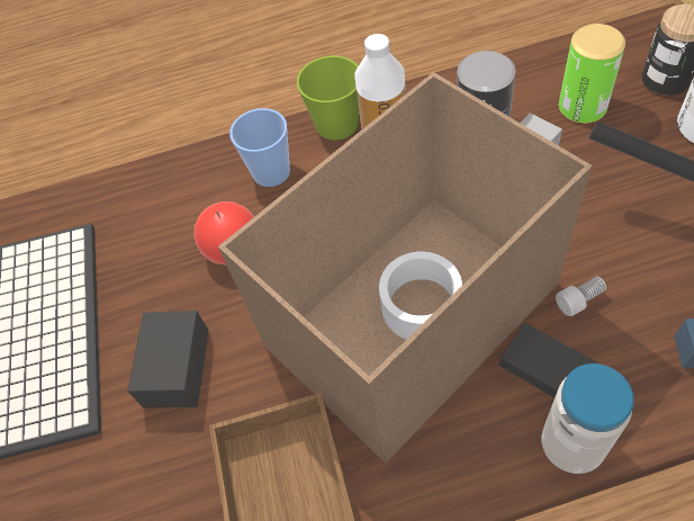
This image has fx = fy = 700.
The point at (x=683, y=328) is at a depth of seventy-six centimetres.
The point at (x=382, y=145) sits seventy-five centimetres from the camera.
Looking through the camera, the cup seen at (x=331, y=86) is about one hundred one centimetres away.
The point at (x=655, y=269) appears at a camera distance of eighty-four centimetres.
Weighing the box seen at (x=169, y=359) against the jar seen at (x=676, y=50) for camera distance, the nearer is the box.
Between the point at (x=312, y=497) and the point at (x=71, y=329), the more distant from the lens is the point at (x=71, y=329).
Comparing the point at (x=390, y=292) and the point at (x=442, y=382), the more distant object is the point at (x=390, y=292).
